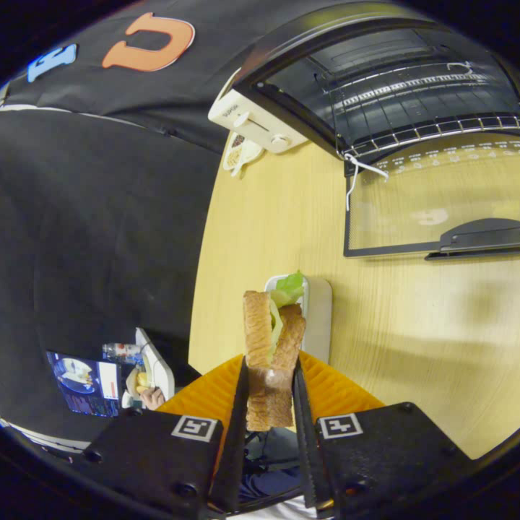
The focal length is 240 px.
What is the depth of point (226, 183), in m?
0.582
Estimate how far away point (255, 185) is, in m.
0.475
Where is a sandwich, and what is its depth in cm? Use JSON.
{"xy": [266, 351], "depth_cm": 12.3}
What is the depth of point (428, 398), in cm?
16.4
